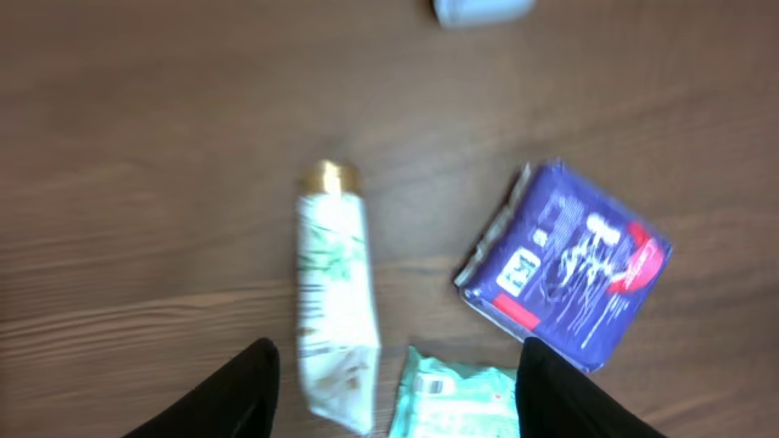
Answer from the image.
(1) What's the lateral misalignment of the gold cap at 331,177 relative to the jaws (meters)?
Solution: 0.046 m to the left, more or less.
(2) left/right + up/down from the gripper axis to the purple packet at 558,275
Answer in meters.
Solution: The sideways and vertical offset from the gripper's axis to the purple packet at 558,275 is 0.128 m to the right and 0.098 m down.
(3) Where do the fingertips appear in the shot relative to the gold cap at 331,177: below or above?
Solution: The fingertips appear below the gold cap at 331,177 in the shot.
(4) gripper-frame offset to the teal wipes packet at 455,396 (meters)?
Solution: Move the gripper 0.054 m to the right, 0.202 m down and 0.158 m forward.
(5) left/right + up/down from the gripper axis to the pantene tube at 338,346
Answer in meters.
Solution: To center the pantene tube at 338,346 on the tool axis, the gripper moves 0.039 m to the left and 0.147 m down.
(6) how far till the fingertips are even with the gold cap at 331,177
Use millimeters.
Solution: Still 223 mm.
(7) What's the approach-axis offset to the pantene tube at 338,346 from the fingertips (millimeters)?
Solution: 158 mm along the approach axis.
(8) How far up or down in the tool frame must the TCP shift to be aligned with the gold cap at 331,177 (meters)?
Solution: For the arm to point straight at the gold cap at 331,177, its up/down shift in the gripper frame is 0.034 m down.
